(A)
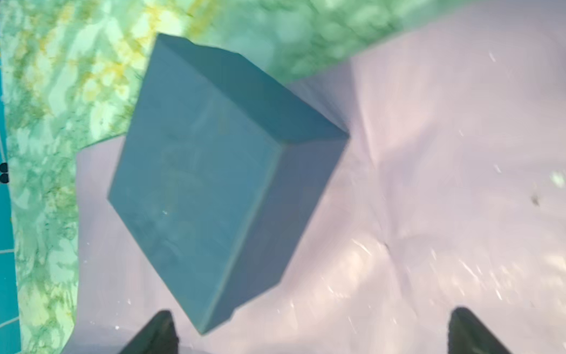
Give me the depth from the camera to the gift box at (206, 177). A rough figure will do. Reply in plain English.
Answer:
Roughly 22 cm from the viewpoint.
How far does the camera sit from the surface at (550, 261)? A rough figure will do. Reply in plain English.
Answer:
That's 18 cm.
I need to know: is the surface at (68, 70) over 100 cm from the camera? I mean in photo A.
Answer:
No
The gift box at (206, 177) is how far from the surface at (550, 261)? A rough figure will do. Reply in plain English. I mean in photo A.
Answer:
~19 cm
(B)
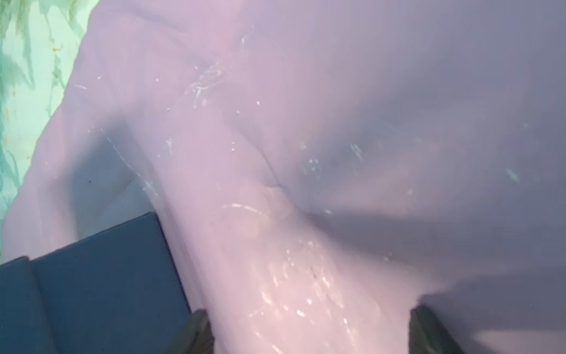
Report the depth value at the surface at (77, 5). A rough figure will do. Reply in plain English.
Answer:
About 19 cm from the camera.
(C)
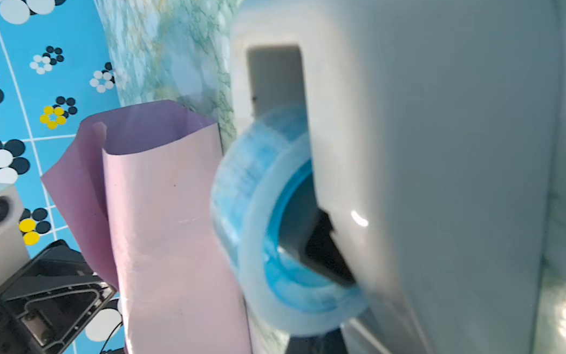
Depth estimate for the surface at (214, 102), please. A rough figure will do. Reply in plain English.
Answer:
Around 25 cm.
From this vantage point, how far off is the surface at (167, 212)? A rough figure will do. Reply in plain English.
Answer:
Estimated at 24 cm.
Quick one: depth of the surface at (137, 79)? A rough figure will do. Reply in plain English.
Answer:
Close to 51 cm.
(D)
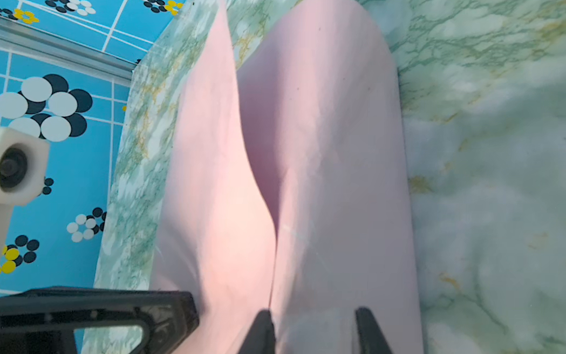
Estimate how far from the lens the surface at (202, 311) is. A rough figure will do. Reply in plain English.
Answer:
17 cm.
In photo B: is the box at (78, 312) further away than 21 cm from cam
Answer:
No
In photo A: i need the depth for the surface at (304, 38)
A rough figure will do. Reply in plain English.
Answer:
The camera is 25 cm from the surface at (304, 38).
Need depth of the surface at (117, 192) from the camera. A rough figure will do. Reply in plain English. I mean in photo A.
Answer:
I'd say 29 cm.
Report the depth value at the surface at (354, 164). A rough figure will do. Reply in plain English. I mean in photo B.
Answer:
Around 10 cm.
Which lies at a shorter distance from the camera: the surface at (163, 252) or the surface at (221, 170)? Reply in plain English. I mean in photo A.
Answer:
The surface at (221, 170) is in front.
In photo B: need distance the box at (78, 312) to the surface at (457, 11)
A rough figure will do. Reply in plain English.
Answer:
They're about 16 cm apart.
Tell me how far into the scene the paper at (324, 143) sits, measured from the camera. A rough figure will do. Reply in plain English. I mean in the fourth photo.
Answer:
The paper at (324, 143) sits about 13 cm away.
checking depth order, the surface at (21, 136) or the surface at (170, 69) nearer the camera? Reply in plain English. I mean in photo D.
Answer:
The closer one is the surface at (21, 136).
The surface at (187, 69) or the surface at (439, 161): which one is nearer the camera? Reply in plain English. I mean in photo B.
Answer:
It looks like the surface at (439, 161) is nearer.
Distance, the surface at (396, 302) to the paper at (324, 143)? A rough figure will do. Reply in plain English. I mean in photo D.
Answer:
Close to 7 cm.
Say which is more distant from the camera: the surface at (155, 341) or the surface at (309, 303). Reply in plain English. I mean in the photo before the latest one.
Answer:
Looks like the surface at (155, 341).
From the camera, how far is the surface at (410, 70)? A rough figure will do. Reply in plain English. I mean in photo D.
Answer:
Somewhere near 18 cm.
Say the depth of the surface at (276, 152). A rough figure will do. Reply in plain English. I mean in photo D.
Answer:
It's 13 cm away.
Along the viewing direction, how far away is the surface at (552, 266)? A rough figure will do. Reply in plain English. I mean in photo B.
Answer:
Roughly 7 cm.
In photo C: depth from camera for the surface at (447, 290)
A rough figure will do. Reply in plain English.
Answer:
It's about 7 cm away.
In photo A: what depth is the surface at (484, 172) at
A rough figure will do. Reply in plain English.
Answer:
Its depth is about 19 cm.
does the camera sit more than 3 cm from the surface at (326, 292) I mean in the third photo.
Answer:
Yes
